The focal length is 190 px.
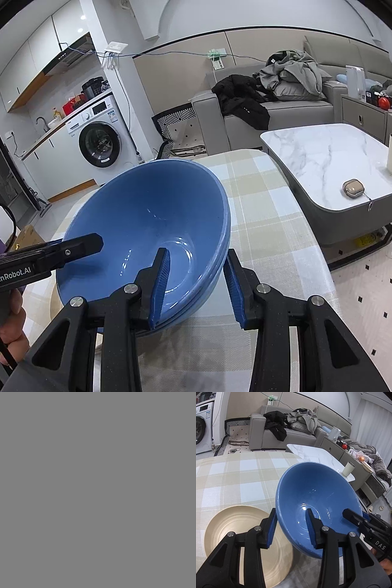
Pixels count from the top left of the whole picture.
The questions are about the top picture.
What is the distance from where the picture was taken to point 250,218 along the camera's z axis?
0.331m

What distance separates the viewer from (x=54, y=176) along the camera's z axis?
2.094 meters

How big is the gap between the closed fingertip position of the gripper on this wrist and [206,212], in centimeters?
5.4

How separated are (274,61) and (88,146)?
6.945 feet

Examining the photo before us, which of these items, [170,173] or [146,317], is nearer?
[146,317]

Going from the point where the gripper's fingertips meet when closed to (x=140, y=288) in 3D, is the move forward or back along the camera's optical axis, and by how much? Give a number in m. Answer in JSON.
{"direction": "back", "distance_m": 0.048}

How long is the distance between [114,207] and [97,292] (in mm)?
102

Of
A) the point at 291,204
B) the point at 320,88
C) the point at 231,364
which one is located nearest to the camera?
the point at 231,364

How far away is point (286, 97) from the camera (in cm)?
135.6

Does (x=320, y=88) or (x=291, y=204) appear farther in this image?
(x=320, y=88)

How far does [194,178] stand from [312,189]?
439 millimetres

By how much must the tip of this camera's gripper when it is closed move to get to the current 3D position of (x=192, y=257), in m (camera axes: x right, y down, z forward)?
(-0.004, 0.018, 0.060)

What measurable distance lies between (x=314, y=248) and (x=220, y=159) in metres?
0.381

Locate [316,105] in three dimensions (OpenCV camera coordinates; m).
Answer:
(1.035, -0.807, 1.200)

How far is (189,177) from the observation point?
7.16 inches

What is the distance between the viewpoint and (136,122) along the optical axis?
1644 millimetres

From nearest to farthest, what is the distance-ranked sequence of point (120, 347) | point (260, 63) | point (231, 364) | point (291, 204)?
point (120, 347) < point (231, 364) < point (291, 204) < point (260, 63)

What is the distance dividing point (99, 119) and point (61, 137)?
0.698 m

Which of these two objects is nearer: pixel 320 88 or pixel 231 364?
pixel 231 364

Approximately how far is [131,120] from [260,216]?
1.690m

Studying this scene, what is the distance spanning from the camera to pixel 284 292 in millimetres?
200

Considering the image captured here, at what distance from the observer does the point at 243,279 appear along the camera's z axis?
0.283 ft

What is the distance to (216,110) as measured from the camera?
1331mm

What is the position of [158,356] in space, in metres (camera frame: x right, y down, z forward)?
(-0.050, 0.213, 0.173)

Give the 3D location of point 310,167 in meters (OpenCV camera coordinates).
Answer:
(0.391, -0.102, 0.538)

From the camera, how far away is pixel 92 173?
6.522 ft

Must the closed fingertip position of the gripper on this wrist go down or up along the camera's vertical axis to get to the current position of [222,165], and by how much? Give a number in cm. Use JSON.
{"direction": "up", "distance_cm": 13.0}
